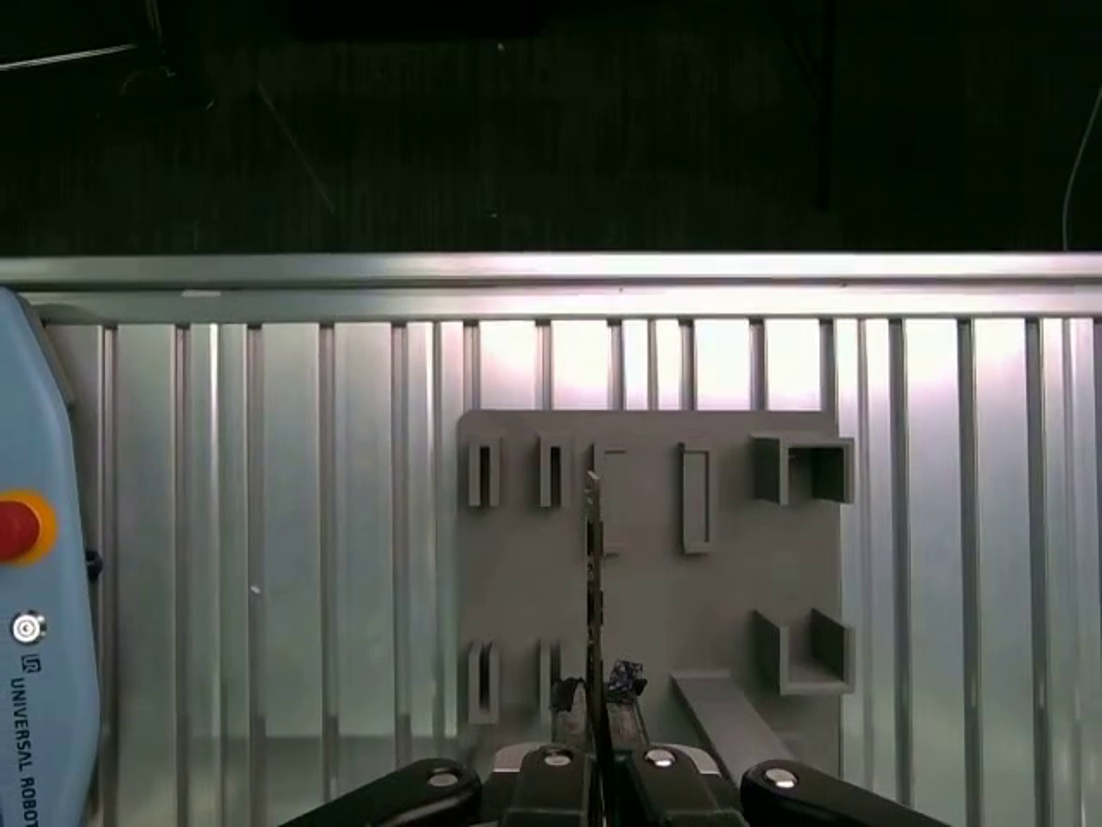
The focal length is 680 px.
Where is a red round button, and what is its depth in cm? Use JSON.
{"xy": [21, 526], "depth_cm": 31.8}
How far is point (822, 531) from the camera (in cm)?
37.2
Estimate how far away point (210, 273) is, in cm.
37.2
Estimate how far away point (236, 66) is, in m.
1.168
